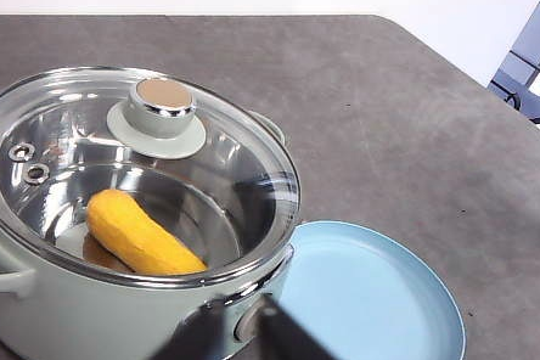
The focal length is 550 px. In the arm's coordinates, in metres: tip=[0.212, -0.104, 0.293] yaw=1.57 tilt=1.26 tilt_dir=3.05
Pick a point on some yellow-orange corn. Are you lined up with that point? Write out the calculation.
Yellow-orange corn: at (142, 235)
Going straight down, the gripper lands: below the image
Offset right in the image ≈ -0.027 m
Offset up in the image ≈ 0.218 m
Image right, in the arm's axes = (cos(yaw), sin(yaw)) = (cos(1.57), sin(1.57)) = (0.001, 1.000)
Image up, in the arm's axes = (-sin(yaw), cos(yaw)) = (-1.000, 0.001)
Move = offset right × image right + offset up × image up = -0.027 × (0.001, 1.000) + 0.218 × (-1.000, 0.001) = (-0.218, -0.027) m
New position = tip + move = (0.212, -0.104) + (-0.218, -0.027) = (-0.006, -0.131) m
Distance to move = √((-0.218)² + (-0.027)²) = 0.220 m
Lined up (within 0.02 m)? 0.220 ≥ 0.02, so no
